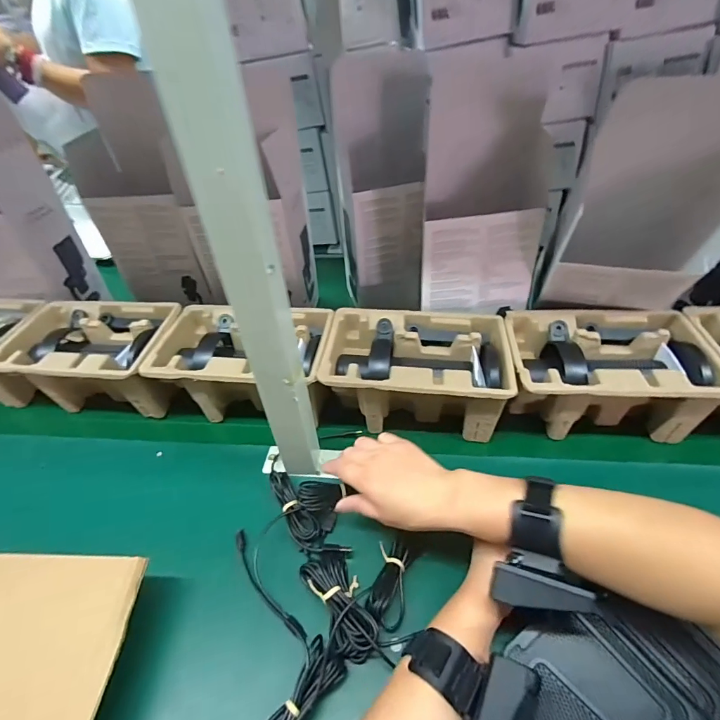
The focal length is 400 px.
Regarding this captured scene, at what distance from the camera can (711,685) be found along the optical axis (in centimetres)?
30.8

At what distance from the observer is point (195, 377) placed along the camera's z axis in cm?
49.2

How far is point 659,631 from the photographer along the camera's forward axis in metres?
0.334

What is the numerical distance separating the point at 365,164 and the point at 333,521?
526 millimetres

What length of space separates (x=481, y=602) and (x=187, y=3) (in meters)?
0.442

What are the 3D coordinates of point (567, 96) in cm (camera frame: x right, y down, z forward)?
(35.3, -44.7, 68.8)

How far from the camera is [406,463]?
38.0 centimetres

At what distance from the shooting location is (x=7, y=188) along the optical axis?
579 mm

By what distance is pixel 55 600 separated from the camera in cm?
45.0

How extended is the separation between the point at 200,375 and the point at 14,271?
1.357 ft

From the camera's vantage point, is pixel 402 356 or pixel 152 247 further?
pixel 152 247

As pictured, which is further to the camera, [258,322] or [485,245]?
[485,245]

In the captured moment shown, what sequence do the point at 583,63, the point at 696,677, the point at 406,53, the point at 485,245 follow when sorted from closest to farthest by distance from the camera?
the point at 696,677, the point at 485,245, the point at 406,53, the point at 583,63

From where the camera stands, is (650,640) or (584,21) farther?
(584,21)

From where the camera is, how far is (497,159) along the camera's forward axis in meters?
0.568

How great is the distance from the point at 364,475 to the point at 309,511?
0.101m

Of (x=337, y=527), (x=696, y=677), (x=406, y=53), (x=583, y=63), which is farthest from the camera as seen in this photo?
(x=583, y=63)

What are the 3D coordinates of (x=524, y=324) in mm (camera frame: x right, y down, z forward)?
(220, -47, 539)

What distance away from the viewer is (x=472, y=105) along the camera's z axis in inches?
27.90

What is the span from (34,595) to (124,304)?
0.387m

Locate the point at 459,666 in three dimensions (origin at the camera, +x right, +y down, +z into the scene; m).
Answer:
(0.074, 0.229, 0.302)

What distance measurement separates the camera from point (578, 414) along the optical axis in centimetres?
48.7

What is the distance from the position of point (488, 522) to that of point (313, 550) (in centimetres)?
19.5
